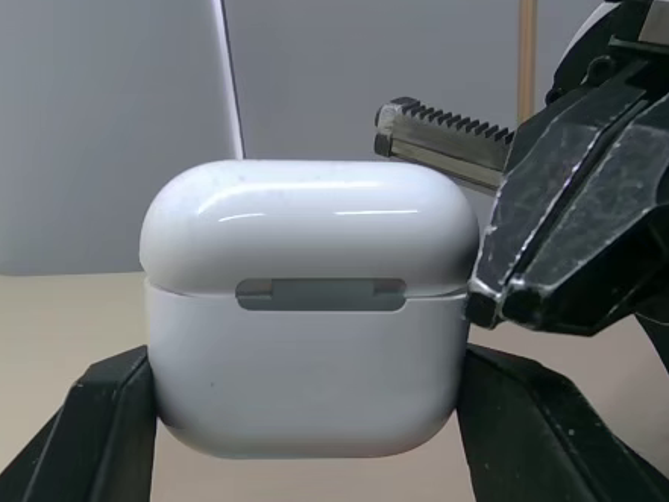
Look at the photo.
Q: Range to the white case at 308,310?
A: Around 8.3 cm.
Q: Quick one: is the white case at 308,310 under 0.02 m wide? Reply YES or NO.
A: NO
